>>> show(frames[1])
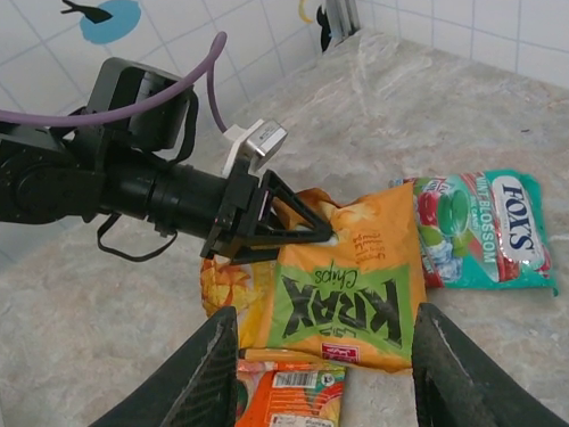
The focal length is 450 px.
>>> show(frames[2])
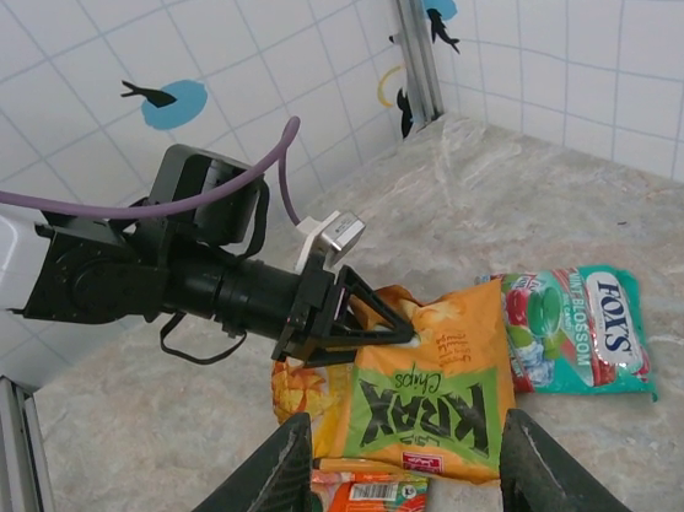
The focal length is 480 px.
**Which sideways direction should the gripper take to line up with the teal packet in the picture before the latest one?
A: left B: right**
B

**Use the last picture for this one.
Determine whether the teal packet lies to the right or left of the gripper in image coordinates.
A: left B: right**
B

